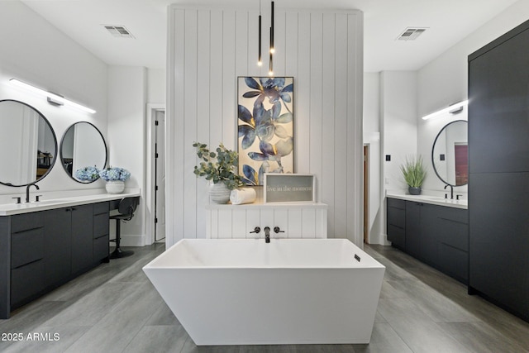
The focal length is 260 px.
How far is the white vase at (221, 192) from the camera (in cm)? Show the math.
Opposite edges: (219, 181), (219, 204)
Actual span ≈ 22.1 cm
Span in the image = 204 − 181 = 23 px
Distance = focal length × actual span ÷ span in the image = 260 × 22.1 ÷ 23 = 249.8 cm
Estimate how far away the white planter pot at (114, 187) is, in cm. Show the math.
Opposite edges: (105, 187), (125, 187)
Actual span ≈ 30.2 cm
Span in the image = 125 − 105 = 20 px
Distance = focal length × actual span ÷ span in the image = 260 × 30.2 ÷ 20 = 392.6 cm
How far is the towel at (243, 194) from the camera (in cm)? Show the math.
Opposite edges: (229, 197), (256, 194)
Actual span ≈ 25.8 cm
Span in the image = √((256 − 229)² + (197 − 194)²) = 27 px
Distance = focal length × actual span ÷ span in the image = 260 × 25.8 ÷ 27 = 248.4 cm
